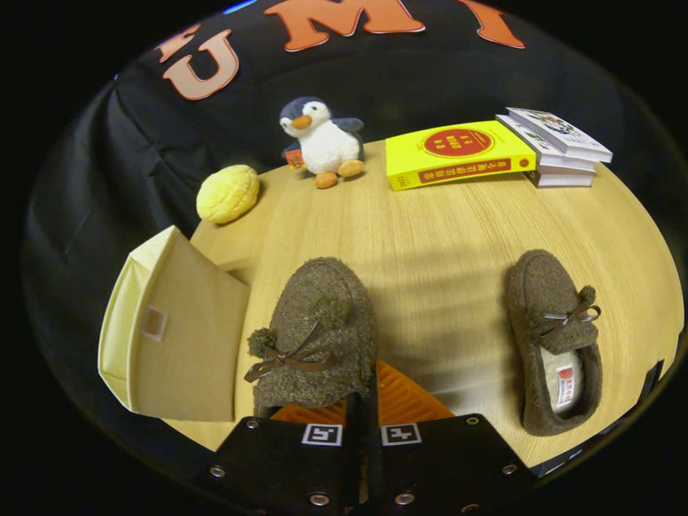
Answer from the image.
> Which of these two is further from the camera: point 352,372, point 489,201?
Point 489,201.
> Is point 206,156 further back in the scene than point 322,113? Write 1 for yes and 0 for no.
1
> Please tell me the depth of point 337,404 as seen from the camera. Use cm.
9.0 cm.
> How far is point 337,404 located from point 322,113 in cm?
48.1 cm.
